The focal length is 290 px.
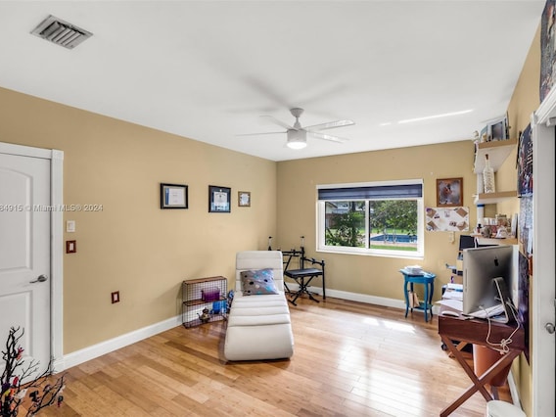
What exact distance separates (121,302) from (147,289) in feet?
0.99

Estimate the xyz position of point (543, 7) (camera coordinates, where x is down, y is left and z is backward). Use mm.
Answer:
(-992, -1312, -1376)

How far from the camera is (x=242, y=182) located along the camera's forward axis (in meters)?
4.84

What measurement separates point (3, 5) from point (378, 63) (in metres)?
2.08

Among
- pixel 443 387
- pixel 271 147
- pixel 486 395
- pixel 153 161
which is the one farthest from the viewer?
pixel 271 147

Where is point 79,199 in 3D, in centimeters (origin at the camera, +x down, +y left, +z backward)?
(-9, 191, -291)

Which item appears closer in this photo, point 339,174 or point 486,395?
point 486,395

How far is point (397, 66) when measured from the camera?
197cm

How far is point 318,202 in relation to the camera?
5.14 metres

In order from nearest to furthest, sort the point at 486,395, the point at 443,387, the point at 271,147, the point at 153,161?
the point at 486,395 < the point at 443,387 < the point at 153,161 < the point at 271,147

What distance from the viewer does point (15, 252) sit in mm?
2536

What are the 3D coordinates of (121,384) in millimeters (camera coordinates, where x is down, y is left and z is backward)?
(1486, 1314, -2523)

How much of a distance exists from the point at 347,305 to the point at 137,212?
320 centimetres

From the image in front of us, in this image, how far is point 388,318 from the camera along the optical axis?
12.7 feet

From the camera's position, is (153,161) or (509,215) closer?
(509,215)

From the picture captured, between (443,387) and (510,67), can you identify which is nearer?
(510,67)

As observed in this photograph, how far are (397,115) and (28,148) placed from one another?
3.40 m

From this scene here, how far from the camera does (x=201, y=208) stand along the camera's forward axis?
4123 millimetres

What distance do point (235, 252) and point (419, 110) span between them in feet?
10.7

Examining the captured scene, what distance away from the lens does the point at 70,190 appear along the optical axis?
2.84 meters

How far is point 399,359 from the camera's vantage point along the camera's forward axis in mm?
2805

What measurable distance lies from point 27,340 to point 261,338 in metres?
2.00

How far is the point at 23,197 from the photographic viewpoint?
2574 mm
